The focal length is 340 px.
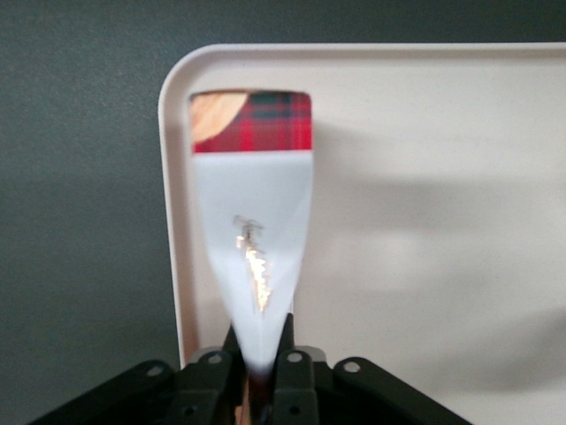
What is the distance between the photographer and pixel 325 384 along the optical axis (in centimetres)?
10.8

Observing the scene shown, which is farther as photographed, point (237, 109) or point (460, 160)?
point (460, 160)

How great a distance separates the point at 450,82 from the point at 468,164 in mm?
47

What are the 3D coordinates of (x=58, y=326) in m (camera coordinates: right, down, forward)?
(-0.139, 0.067, 0.209)

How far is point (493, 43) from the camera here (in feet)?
0.59

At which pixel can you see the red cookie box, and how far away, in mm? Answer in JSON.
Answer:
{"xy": [255, 221], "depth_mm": 113}

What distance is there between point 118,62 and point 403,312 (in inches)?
8.59

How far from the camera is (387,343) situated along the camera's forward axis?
217mm

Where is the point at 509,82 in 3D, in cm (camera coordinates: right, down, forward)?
(12.4, -7.4, 18.9)

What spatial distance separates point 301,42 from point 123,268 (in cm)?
16.3

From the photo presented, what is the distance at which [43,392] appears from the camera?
0.714 feet

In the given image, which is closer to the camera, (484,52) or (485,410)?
(484,52)

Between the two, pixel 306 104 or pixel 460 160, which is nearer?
pixel 306 104

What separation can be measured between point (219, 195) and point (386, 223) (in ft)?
0.40

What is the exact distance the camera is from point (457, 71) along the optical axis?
7.34 inches

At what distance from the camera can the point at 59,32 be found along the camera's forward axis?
178 millimetres

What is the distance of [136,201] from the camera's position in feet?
0.64

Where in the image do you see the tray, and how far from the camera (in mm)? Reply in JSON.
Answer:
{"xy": [424, 221], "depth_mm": 202}

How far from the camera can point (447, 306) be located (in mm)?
214
